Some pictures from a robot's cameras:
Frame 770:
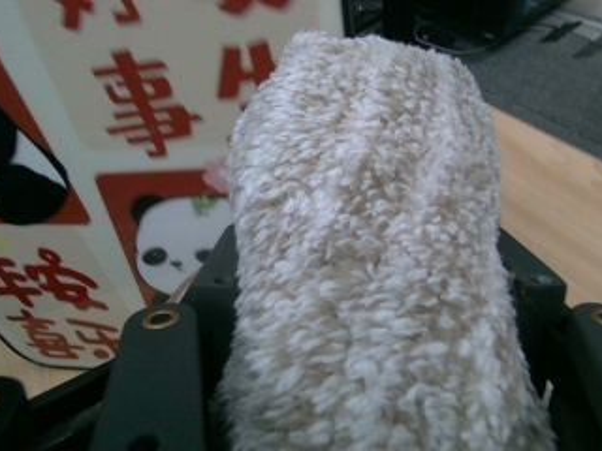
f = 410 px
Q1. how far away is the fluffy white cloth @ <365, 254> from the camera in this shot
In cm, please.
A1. 6.8 centimetres

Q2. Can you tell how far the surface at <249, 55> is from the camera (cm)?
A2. 15.9 centimetres

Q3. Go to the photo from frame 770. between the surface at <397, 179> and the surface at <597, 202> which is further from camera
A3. The surface at <597, 202>

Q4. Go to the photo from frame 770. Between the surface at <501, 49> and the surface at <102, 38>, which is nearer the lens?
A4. The surface at <102, 38>

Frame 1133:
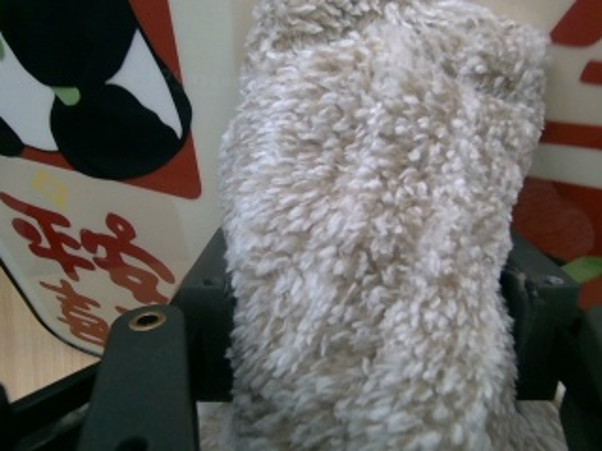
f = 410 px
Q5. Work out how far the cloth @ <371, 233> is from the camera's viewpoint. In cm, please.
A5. 6.8 centimetres

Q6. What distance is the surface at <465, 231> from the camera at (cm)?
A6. 6.9 centimetres

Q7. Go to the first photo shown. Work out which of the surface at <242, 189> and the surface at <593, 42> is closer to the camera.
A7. The surface at <242, 189>

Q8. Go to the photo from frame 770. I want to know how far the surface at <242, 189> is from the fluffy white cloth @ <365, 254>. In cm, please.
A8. 2.8 centimetres

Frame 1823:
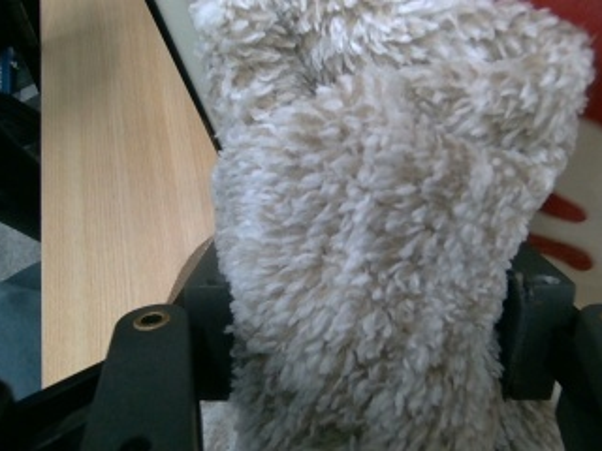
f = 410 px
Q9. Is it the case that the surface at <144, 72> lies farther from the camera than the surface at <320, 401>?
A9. Yes

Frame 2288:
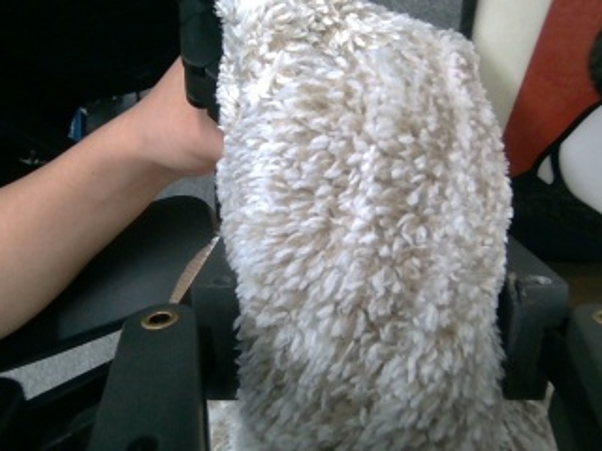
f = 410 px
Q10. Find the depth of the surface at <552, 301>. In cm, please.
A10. 6.9 centimetres

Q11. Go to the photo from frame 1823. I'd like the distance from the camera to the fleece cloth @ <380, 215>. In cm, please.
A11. 6.6 centimetres

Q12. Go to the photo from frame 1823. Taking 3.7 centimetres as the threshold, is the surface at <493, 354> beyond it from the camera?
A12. Yes

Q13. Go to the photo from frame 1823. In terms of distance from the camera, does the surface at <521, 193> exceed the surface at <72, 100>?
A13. No

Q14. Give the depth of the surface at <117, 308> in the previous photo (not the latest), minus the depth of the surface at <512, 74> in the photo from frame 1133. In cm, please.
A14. 11.7 centimetres

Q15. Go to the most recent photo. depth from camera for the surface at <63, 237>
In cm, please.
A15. 28.0 centimetres

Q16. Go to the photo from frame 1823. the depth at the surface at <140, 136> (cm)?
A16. 21.5 centimetres

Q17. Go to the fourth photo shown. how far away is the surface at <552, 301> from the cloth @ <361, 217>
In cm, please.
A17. 3.7 centimetres

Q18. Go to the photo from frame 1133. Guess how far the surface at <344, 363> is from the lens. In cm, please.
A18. 6.6 centimetres

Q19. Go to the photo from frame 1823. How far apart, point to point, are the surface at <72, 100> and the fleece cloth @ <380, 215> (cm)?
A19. 23.8 centimetres

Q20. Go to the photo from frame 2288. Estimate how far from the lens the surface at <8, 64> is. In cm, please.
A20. 110.1 centimetres

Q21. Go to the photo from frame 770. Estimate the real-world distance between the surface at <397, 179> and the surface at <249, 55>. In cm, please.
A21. 10.9 centimetres

